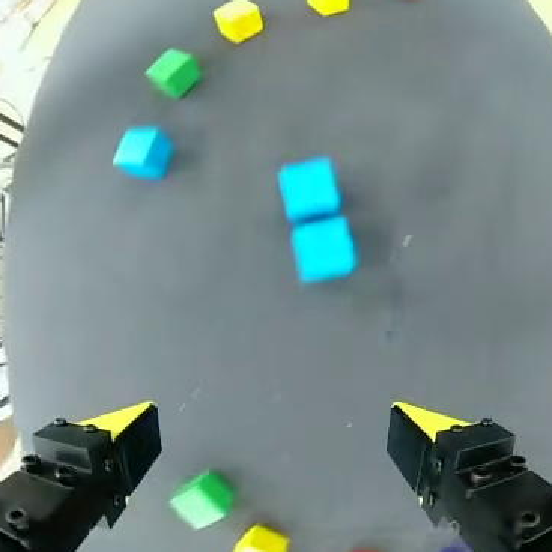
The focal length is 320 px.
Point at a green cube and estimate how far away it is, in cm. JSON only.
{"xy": [176, 72], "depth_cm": 19.9}
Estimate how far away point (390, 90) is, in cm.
20.7
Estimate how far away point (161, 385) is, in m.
0.218
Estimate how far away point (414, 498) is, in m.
0.194
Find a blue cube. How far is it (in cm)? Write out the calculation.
Location: (324, 245)
Opposite edges: (318, 222), (331, 279)
Apparent size = sqrt((331 - 318)**2 + (279 - 222)**2) = 58 px
True size ~ 3.4 cm
Depth = focal length * true size / apparent size = 320 * 3.4 / 58 = 18.8 cm
